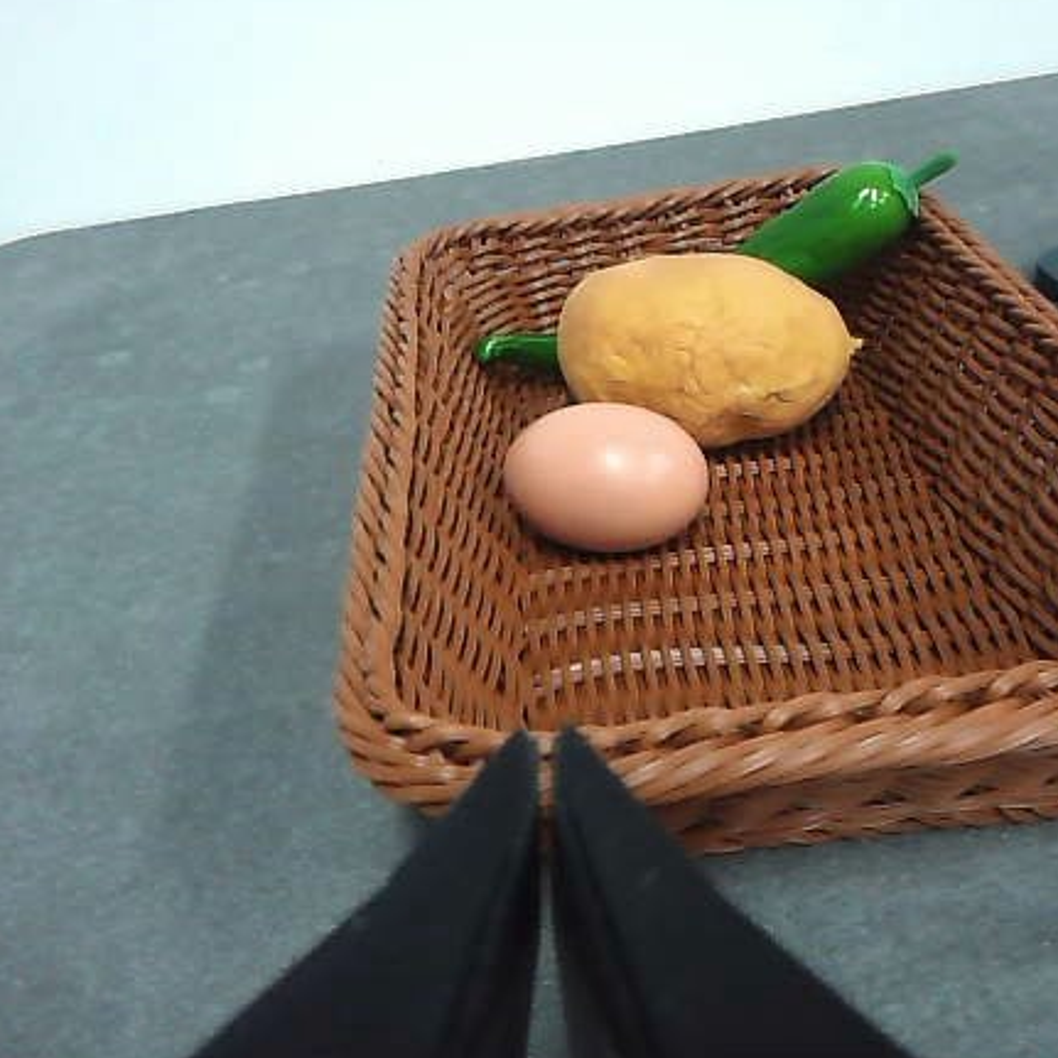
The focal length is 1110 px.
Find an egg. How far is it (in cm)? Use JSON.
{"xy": [607, 479], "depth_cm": 30.7}
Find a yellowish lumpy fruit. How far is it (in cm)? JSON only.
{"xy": [710, 339], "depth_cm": 33.4}
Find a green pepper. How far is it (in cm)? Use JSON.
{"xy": [862, 204], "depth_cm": 37.7}
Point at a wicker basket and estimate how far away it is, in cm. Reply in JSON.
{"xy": [946, 602], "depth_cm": 29.6}
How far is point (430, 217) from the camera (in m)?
0.64
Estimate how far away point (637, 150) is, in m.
0.70
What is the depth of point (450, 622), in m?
0.27
